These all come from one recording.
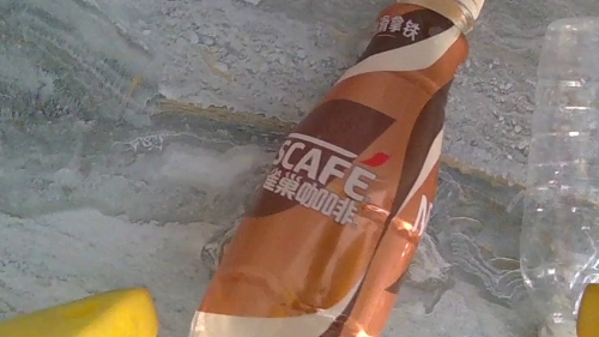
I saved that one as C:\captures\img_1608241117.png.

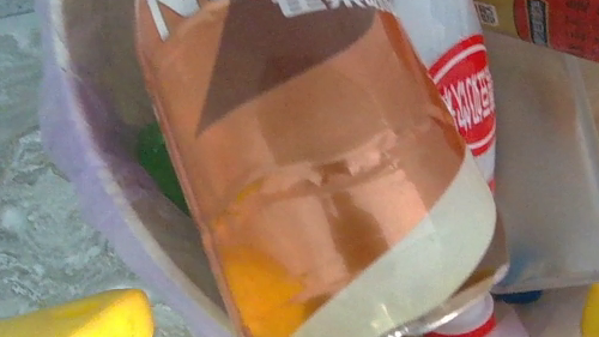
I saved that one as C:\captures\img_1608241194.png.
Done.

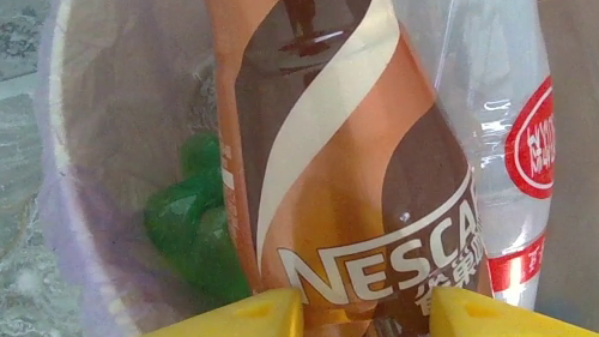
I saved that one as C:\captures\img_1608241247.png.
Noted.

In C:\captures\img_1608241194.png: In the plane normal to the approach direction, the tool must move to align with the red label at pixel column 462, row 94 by 2.9cm right and 2.3cm up.
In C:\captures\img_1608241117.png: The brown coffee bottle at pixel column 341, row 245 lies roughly 4.7cm from the fingertips.
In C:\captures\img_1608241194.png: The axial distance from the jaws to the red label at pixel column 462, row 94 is 6.2cm.
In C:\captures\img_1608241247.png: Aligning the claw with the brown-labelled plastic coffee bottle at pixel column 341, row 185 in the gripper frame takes 0.4cm left and 2.9cm up.
